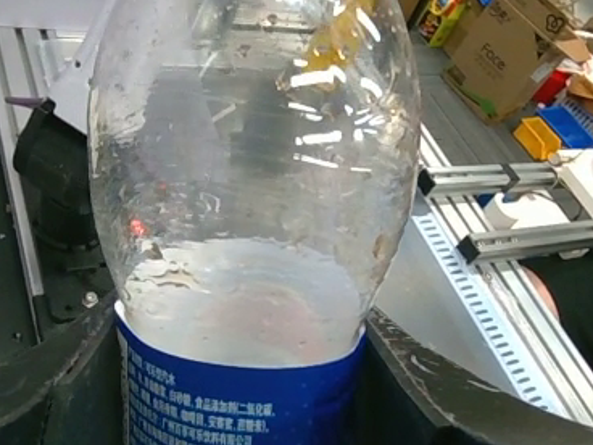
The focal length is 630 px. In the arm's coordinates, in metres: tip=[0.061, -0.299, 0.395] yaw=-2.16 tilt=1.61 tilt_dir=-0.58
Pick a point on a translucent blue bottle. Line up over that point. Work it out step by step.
Translucent blue bottle: pixel (255, 113)
Going straight down, the gripper lands at: (244, 306)
Gap right in the picture ≈ -0.017 m
Gap up in the picture ≈ -0.012 m, ignoring height (the point only appears above the landing spot because of the viewpoint)
Picture right, in the arm's axes = (cos(yaw), sin(yaw)) = (cos(-2.16), sin(-2.16)) = (-0.556, -0.831)
Picture up, in the arm's axes = (-sin(yaw), cos(yaw)) = (0.831, -0.556)
Move = gap right * picture right + gap up * picture up = -0.017 * (-0.556, -0.831) + (-0.012) * (0.831, -0.556) = (-0.001, 0.021) m
Target = tip + move = (0.061, -0.299) + (-0.001, 0.021) = (0.060, -0.278) m
Length of the move = sqrt((-0.001)^2 + 0.021^2) = 0.021 m
Already lined up (within 0.02 m)? 0.021 >= 0.02, so no
